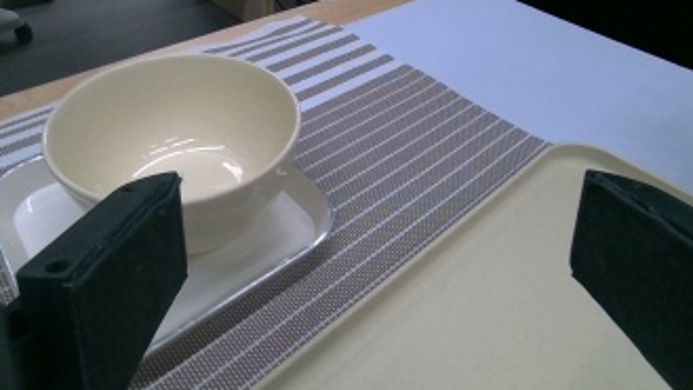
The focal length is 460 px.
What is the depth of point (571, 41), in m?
0.466
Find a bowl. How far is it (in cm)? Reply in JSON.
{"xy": [192, 114], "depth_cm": 27.4}
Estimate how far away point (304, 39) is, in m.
0.430
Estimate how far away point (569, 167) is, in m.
0.314
